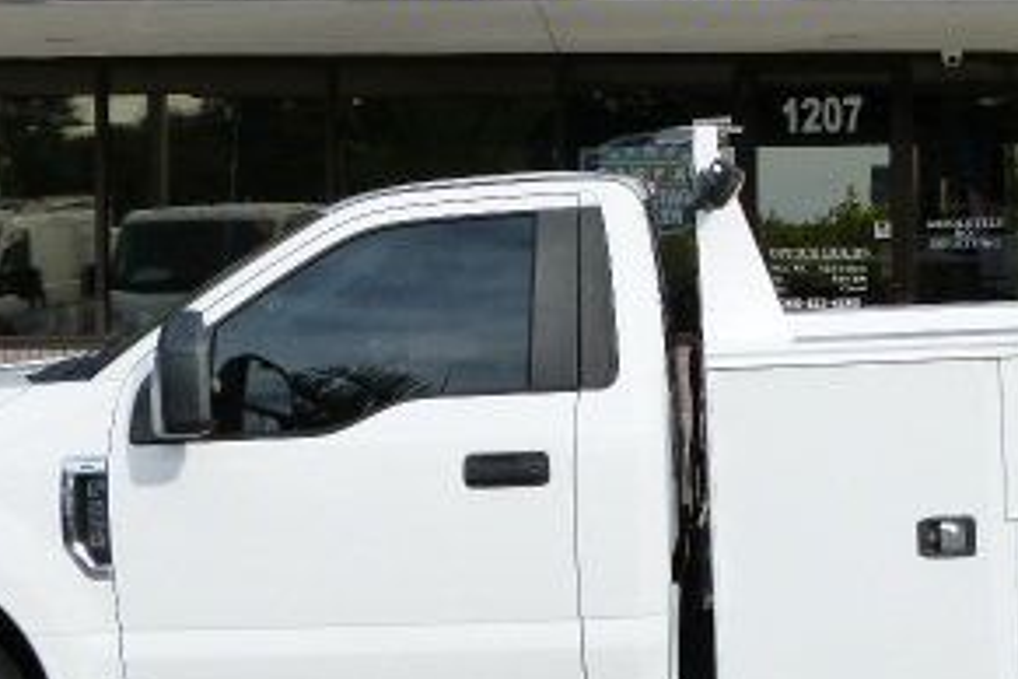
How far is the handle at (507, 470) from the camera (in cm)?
474.5
